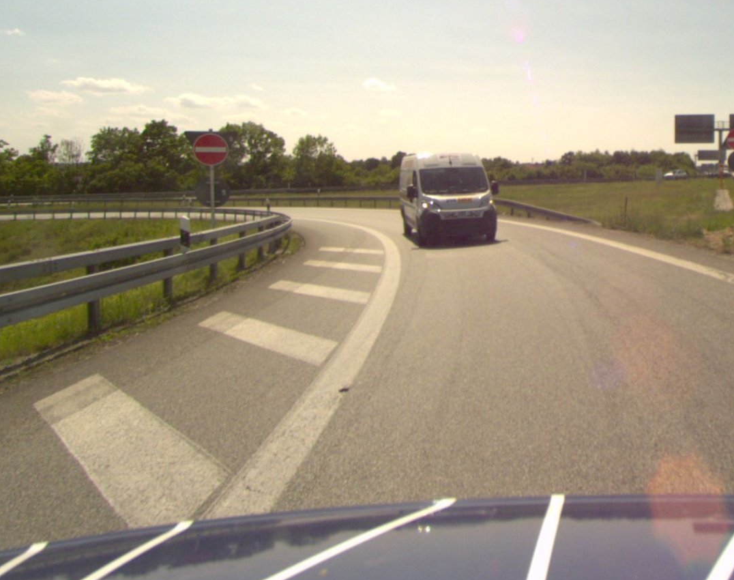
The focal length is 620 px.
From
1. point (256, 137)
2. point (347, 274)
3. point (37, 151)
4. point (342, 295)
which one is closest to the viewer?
point (342, 295)

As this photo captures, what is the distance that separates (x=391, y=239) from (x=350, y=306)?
424 inches

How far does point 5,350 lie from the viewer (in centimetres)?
878

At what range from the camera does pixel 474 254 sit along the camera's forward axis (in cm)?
1426

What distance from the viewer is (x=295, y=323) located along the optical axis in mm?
8749

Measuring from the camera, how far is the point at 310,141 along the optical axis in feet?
271

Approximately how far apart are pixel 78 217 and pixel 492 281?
53.1 meters

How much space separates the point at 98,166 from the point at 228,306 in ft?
276

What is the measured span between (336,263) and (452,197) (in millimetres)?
3356

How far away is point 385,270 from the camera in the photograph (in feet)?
43.2

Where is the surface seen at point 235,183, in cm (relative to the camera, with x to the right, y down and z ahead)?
(-1479, -1325, 8287)

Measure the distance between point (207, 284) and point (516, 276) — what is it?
19.1ft

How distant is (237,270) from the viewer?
1506 cm

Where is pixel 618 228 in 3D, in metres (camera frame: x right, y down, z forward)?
(7.13, -1.60, 16.66)

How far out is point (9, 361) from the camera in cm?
841

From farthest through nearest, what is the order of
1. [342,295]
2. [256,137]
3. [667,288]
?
[256,137] > [342,295] > [667,288]

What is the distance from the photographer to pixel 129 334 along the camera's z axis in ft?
31.3

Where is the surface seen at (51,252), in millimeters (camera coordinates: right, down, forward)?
(-18707, -2819, 47428)

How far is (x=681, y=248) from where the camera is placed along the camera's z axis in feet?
39.2

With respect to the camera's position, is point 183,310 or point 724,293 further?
point 183,310

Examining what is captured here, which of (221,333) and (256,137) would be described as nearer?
(221,333)

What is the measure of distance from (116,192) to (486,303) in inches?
3205

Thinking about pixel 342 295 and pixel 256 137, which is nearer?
pixel 342 295
